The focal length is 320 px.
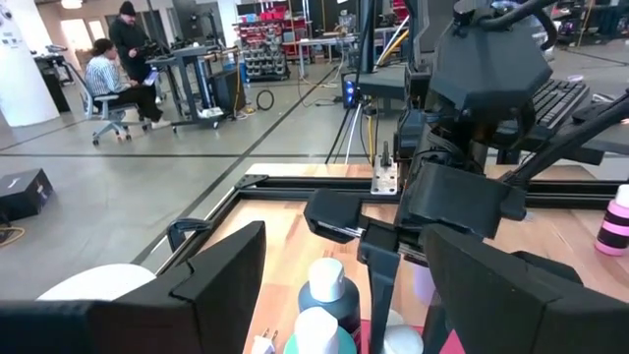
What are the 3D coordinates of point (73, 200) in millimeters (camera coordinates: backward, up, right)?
(-2702, -173, -2094)

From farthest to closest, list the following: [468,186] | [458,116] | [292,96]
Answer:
1. [292,96]
2. [458,116]
3. [468,186]

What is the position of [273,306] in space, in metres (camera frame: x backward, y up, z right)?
(-0.423, -0.168, -0.058)

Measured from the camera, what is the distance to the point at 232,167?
3.004m

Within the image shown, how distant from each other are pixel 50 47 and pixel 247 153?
4.036m

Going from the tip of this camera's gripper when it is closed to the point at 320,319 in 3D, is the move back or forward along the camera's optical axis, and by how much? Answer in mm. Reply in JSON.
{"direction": "forward", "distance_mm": 91}

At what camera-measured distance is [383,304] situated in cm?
21.6

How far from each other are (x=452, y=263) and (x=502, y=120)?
0.151 meters

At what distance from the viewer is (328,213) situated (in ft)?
0.755

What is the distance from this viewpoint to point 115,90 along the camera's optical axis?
3.713 meters

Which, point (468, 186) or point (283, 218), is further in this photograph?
point (283, 218)

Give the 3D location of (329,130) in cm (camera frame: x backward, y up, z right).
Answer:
(-369.8, 57.5, 14.3)

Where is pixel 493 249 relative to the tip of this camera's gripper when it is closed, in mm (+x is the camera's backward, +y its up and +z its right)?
(27, 1, 36)

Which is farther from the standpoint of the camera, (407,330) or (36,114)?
(36,114)

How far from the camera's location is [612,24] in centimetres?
467.8

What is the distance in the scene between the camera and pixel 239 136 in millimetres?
3814

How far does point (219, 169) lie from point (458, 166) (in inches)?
116.49

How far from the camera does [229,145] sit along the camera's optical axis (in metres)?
3.560

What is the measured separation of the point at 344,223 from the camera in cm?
22.6

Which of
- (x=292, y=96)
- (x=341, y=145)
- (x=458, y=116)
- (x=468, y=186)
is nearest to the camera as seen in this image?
(x=468, y=186)

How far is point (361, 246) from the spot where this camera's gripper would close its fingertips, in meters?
0.116

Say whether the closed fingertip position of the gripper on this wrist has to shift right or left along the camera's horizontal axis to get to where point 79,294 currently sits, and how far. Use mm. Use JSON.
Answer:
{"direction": "left", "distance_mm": 185}

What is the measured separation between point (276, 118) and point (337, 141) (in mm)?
1321

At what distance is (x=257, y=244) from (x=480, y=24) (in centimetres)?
20.0

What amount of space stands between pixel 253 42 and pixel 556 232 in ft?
18.399

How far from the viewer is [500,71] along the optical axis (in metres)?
0.184

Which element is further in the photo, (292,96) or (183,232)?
(292,96)
